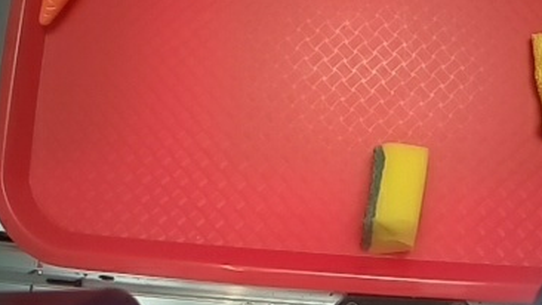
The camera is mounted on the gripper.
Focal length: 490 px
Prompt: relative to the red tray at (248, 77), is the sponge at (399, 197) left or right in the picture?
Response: Right

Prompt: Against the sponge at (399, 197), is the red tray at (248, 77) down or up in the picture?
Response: Up

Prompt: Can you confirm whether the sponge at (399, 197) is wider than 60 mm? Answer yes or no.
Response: No

